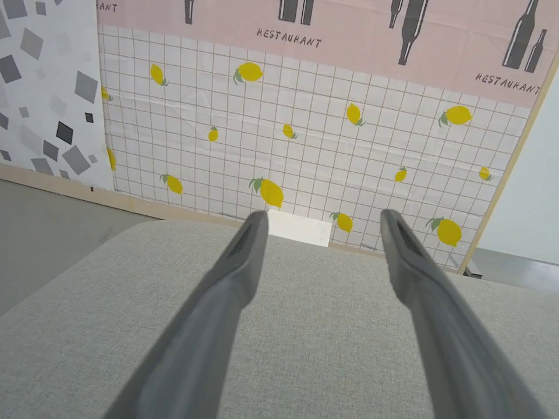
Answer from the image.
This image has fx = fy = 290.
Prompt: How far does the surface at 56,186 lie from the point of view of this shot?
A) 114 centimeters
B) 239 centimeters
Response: A

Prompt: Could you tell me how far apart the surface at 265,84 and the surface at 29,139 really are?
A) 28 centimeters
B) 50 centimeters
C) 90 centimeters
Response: C

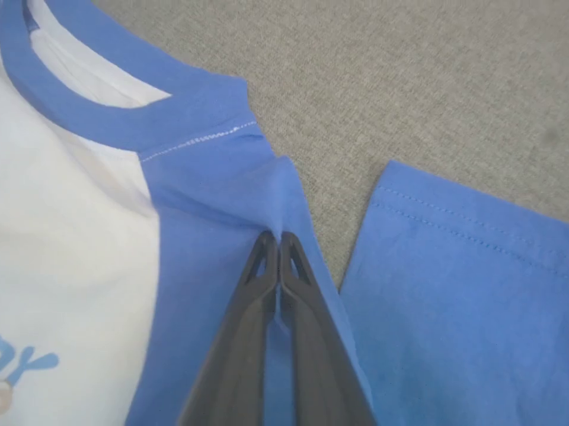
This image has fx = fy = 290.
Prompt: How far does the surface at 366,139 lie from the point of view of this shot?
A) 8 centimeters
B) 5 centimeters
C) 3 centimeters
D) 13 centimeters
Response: D

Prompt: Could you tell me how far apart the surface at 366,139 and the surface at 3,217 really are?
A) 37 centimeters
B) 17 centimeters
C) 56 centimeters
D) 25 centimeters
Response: B

